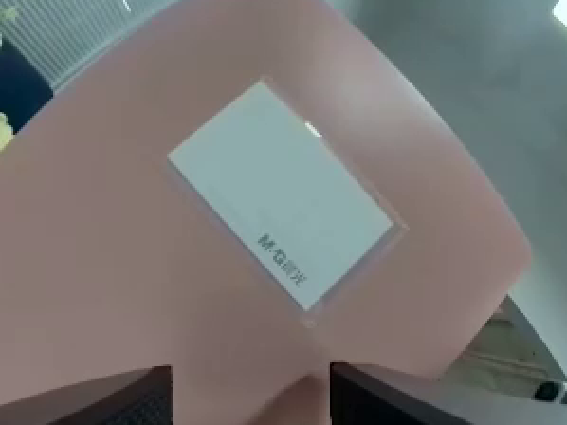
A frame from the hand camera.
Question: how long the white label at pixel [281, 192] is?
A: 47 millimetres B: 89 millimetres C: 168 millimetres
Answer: B

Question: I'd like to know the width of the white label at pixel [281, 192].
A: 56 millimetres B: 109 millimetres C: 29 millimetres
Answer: A

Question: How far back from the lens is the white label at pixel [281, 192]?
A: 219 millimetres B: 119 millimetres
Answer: B

